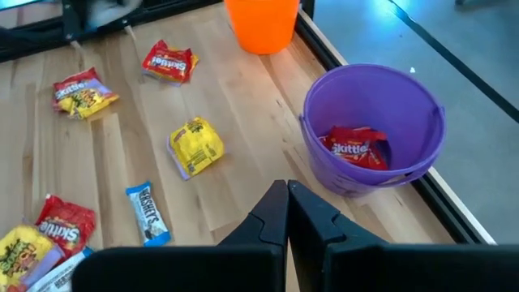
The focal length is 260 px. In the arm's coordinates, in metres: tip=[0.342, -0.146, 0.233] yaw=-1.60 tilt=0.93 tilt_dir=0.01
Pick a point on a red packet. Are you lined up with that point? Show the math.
Red packet: at (356, 146)
Going straight down, the gripper lands at: (282, 270)
Gap right in the image ≈ 0.105 m
Gap up in the image ≈ 0.151 m
Image right, in the arm's axes = (cos(yaw), sin(yaw)) = (cos(-1.60), sin(-1.60)) = (-0.029, -1.000)
Image up, in the arm's axes = (-sin(yaw), cos(yaw)) = (1.000, -0.029)
Move = gap right × image right + gap up × image up = 0.105 × (-0.029, -1.000) + 0.151 × (1.000, -0.029) = (0.148, -0.109) m
Target = tip + move = (0.342, -0.146) + (0.148, -0.109) = (0.490, -0.255) m
Distance to move = √(0.148² + (-0.109)²) = 0.184 m
Lined up (within 0.02 m)? 0.184 ≥ 0.02, so no
